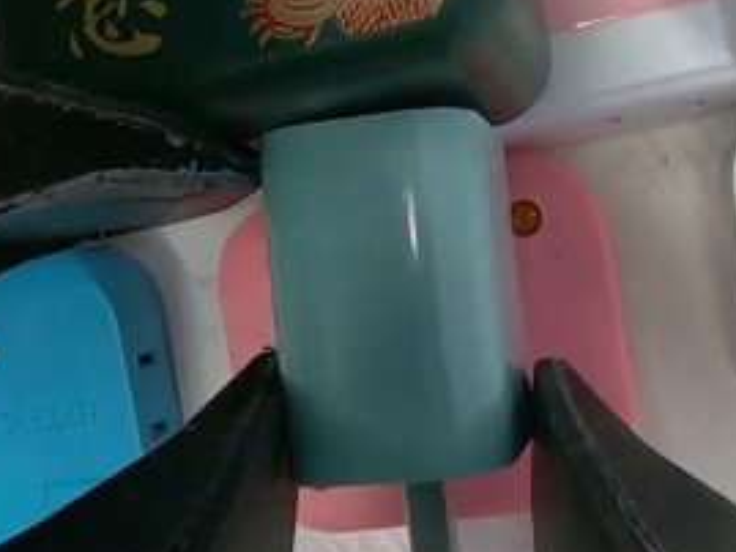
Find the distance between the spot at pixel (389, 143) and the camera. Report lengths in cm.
11.8 cm

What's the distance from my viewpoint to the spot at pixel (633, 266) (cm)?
18.2 cm

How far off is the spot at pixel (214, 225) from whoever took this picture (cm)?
20.3 cm

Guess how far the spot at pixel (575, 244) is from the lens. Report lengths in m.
0.169 m

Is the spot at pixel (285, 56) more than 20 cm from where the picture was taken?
No

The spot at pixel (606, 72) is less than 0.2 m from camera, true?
Yes

